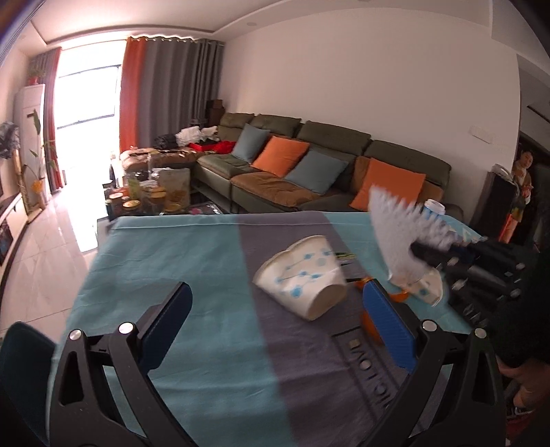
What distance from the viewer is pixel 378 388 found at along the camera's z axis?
12.3cm

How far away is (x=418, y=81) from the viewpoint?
44.84 inches

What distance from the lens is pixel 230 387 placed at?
0.395 feet

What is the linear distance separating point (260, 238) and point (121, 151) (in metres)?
3.420

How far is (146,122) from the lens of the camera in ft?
8.422

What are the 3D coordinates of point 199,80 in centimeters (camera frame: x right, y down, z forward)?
(-132.9, -242.5, 281.8)

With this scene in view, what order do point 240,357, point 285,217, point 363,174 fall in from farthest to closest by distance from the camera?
point 363,174
point 285,217
point 240,357

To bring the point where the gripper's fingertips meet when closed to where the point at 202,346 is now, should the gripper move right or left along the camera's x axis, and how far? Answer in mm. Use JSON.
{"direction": "left", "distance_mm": 63}

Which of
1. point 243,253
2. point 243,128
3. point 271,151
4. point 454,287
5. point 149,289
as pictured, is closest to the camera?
point 454,287

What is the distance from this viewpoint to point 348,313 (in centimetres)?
20.5

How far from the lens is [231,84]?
2825mm

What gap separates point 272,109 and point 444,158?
2.023m

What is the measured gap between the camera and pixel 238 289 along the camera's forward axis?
0.702 ft

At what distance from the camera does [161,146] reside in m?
2.281

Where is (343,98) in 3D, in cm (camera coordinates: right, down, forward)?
(62.7, -119.0, 169.7)

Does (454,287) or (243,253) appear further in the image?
(243,253)

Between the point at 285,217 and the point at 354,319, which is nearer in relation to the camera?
the point at 354,319

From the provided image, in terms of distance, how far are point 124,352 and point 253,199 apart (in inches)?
58.12

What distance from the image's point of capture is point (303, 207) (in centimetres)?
125.0

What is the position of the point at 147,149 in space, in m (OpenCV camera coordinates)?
(-1.713, -0.967, 2.281)

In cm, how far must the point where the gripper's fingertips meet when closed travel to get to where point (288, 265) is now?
8.1

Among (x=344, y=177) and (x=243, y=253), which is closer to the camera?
(x=243, y=253)

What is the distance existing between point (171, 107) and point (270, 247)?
355.7 centimetres

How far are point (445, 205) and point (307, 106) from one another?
1657mm

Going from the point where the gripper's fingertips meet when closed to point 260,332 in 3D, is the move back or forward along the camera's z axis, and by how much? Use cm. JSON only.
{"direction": "forward", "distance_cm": 4.2}

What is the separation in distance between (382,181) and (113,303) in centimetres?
145.4

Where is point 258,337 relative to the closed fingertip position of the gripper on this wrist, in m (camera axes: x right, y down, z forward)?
(-0.017, 0.067, 0.036)
